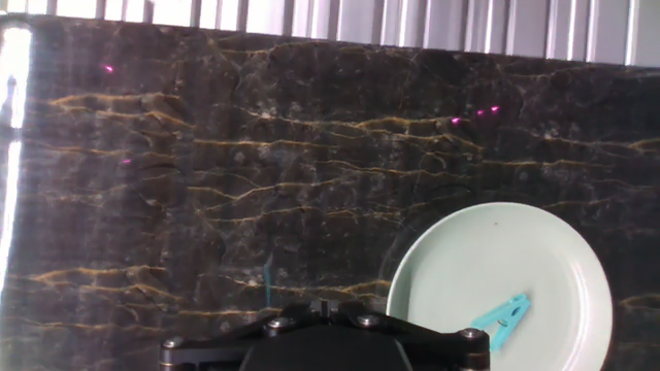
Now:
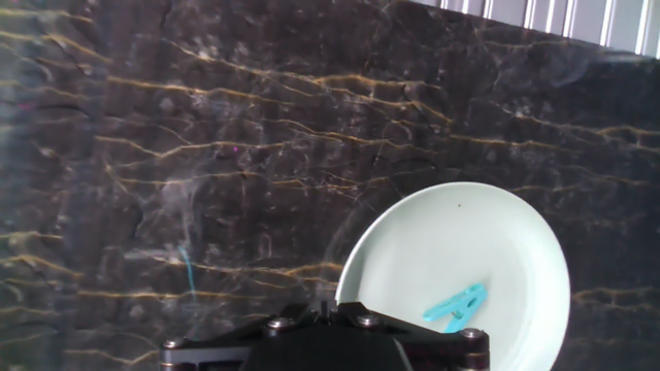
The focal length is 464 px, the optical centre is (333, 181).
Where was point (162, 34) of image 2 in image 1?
[233, 102]
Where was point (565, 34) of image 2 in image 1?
[588, 59]
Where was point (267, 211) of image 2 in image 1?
[324, 238]
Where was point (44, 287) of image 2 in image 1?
[154, 308]
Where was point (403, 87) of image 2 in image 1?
[434, 123]
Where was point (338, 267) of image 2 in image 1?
[388, 283]
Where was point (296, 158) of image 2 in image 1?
[345, 191]
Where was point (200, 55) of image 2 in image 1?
[263, 115]
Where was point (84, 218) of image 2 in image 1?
[181, 252]
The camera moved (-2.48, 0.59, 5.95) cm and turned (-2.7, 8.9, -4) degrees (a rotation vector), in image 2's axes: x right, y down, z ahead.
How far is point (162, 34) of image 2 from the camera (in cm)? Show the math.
Match in image 1: (233, 102)
Lens distortion: small
Without the rotation = (233, 102) rotated by (2.7, -8.9, 4) degrees = (160, 65)
Shift in y = 65 − 34 = 31 px
Pixels from centre = 65 − 181 = -116 px
Depth = (focal length × move down − pixels from centre × move ahead) / shift = (464 × 0.59 − (-116) × 5.95) / 31 = (273.76 − (-690.2)) / 31 = 963.96 / 31 = 31.1 cm
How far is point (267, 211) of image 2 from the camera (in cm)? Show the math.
Match in image 1: (324, 238)
Lens distortion: small
Without the rotation = (324, 238) rotated by (2.7, -8.9, 4) degrees = (248, 213)
Shift in x = 248 − 267 = -19 px
Pixels from centre = 248 − 333 = -85 px
Depth = (focal length × move right − pixels from centre × move ahead) / shift = (464 × (-2.48) − (-85) × 5.95) / (-19) = (-1150.72 − (-505.75)) / (-19) = -644.97 / (-19) = 33.9 cm
